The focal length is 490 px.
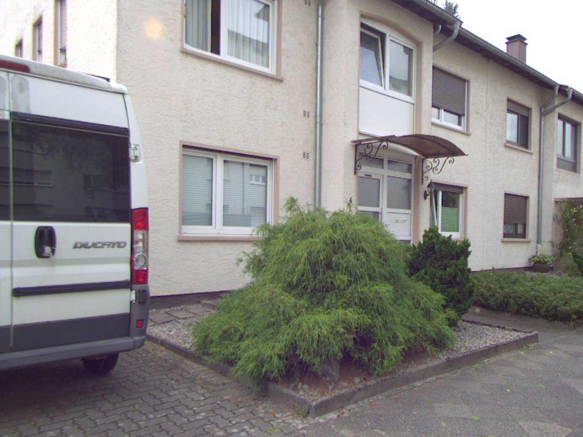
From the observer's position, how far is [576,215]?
15684mm

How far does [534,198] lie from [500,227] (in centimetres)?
246

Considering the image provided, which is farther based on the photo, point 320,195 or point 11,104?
point 320,195

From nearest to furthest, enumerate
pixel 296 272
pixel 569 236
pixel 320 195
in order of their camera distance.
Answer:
pixel 296 272 → pixel 320 195 → pixel 569 236

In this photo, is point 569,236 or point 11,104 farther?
point 569,236

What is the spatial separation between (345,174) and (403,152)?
1975 millimetres

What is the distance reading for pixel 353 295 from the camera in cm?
434

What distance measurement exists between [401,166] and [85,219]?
8.16 m

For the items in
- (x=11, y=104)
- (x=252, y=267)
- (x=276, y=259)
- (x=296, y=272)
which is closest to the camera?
(x=11, y=104)

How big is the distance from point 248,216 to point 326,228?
156 inches

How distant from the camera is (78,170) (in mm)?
3674

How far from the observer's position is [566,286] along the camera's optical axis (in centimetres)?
803

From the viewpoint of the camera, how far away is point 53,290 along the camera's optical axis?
3511mm

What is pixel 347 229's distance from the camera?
4616 mm

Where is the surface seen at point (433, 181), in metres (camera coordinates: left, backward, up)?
(-3.54, -12.06, 0.87)

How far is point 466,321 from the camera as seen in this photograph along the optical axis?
6992 millimetres

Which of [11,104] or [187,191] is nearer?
[11,104]

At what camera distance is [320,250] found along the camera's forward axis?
14.6ft

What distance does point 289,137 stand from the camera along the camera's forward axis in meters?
8.83

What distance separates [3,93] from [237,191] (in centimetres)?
511

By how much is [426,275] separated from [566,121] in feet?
44.7

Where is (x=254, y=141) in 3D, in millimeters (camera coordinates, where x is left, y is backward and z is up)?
(631, -8323, 1256)

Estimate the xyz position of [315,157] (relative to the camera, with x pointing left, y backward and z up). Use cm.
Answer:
(-46, -922, 109)
